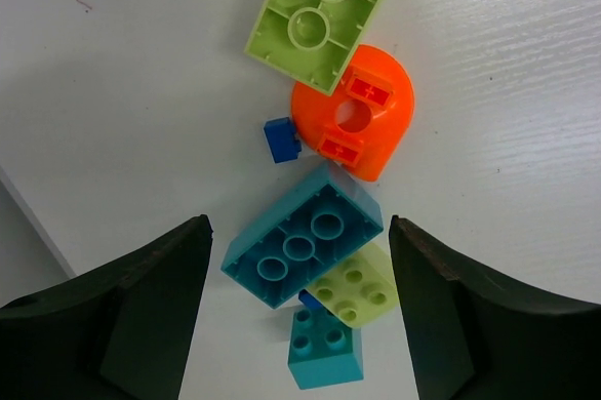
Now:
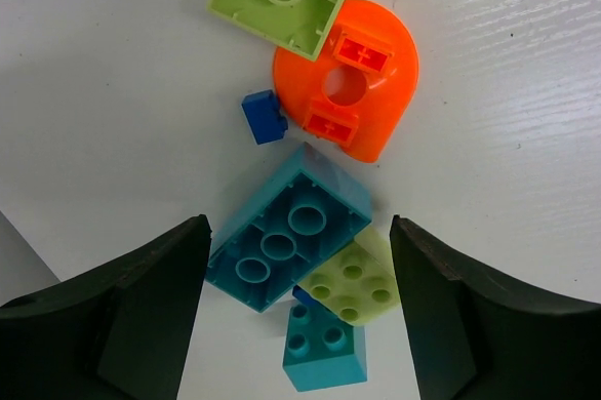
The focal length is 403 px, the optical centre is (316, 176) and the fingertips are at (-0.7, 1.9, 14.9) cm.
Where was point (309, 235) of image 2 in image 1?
[327, 239]
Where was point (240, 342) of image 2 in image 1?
[245, 345]
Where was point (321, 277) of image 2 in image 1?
[325, 281]
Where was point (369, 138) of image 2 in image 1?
[372, 161]
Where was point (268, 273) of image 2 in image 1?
[286, 272]
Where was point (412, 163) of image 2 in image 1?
[408, 183]
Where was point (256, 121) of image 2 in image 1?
[276, 143]
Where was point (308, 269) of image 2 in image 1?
[321, 270]
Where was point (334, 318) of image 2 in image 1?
[335, 321]
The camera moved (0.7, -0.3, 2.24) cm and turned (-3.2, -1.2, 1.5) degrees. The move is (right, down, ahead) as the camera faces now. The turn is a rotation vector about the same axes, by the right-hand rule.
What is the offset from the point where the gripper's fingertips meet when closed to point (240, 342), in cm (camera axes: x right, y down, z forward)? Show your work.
Match in image 1: (245, 345)
Lens distortion: small
With the camera's turn undone = (245, 345) rotated by (3.2, 1.2, -1.5) degrees = (259, 320)
Shift in y = 320 - 342 = -22 px
Pixels from centre = 320 - 176 = 144 px
Depth = (focal length * move down - pixels from centre * move ahead) / shift = (403 * (-0.3) - 144 * 2.24) / (-22) = (-120.9 - 322.56) / (-22) = -443.46 / (-22) = 20.2 cm
Right of the camera = (x - centre x) * depth / focal length = (240 - 316) * 20.2 / 403 = -3.8 cm
Down from the camera = (y - centre y) * depth / focal length = (342 - 176) * 20.2 / 403 = 8.3 cm
Offset = (right, down, depth) - fingertips = (-3.8, 8.3, 20.2) - (-0.7, 1.9, 14.9) = (-3.1, 6.4, 5.3) cm
If I closed now, would that point be between the fingertips? no
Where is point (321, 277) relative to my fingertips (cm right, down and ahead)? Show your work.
Match in image 1: (325, 281)
Lens distortion: small
With the camera's turn undone = (325, 281) rotated by (3.2, 1.2, -1.5) degrees = (336, 257)
Shift in y = 257 - 277 = -20 px
Pixels from centre = 257 - 176 = 81 px
Depth = (focal length * move down - pixels from centre * move ahead) / shift = (403 * (-0.3) - 81 * 2.24) / (-20) = (-120.9 - 181.44) / (-20) = -302.34 / (-20) = 15.1 cm
Right of the camera = (x - centre x) * depth / focal length = (321 - 316) * 15.1 / 403 = 0.2 cm
Down from the camera = (y - centre y) * depth / focal length = (277 - 176) * 15.1 / 403 = 3.8 cm
Offset = (right, down, depth) - fingertips = (0.2, 3.8, 15.1) - (-0.7, 1.9, 14.9) = (0.9, 1.9, 0.2) cm
If I closed now, would that point be between the fingertips? maybe
